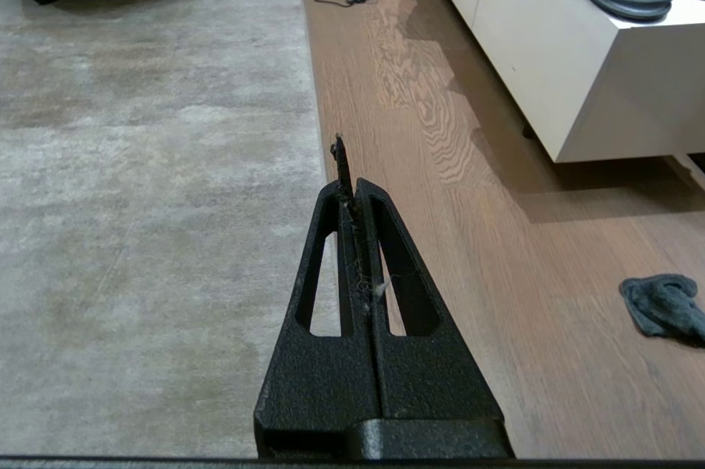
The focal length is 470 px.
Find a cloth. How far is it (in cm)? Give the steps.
Location: (672, 310)
Edges: (672, 338), (683, 275)
Apparent size = √((683 - 672)² + (338 - 275)²) = 64 px
Physical size ≈ 11.4 cm
Distance from the camera = focal length × physical size / apparent size = 470 × 11.4 / 64 = 83.7 cm
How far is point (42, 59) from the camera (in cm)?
145.2
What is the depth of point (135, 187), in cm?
107.0
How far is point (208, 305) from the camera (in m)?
0.863
